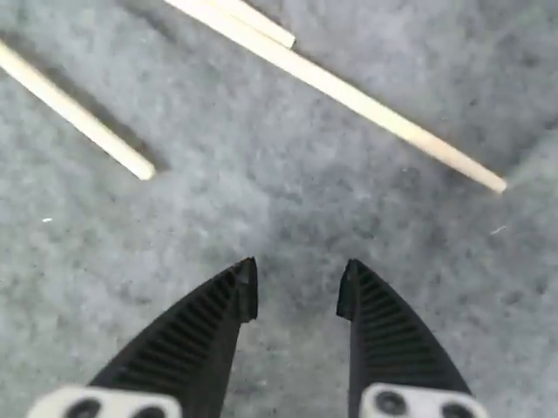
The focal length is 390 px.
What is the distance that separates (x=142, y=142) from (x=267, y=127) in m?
0.039

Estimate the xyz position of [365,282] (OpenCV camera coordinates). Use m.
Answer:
(0.026, 0.022, 0.115)

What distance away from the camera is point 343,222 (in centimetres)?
13.1

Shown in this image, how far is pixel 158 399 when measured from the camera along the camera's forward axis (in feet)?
0.231

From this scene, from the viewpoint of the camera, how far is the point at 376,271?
136 mm

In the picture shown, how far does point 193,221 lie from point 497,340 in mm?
117

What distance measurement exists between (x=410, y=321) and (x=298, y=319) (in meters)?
0.048

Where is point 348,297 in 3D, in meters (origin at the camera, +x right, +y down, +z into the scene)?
(0.021, 0.026, 0.114)

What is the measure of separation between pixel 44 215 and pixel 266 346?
8.5 centimetres

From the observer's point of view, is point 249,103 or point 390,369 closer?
point 390,369

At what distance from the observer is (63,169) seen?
12.3cm

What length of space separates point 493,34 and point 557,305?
0.097m

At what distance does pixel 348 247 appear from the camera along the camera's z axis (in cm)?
13.3

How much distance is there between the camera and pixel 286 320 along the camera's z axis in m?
0.137

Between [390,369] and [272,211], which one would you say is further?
[272,211]

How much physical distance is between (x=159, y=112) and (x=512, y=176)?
11.5 cm

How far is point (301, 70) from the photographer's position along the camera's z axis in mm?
119

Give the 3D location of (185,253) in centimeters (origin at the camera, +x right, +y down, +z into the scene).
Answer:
(-3.0, 1.6, 13.1)

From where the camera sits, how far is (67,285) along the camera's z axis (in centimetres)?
13.1

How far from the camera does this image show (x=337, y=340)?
0.459 feet

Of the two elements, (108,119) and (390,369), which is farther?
(108,119)
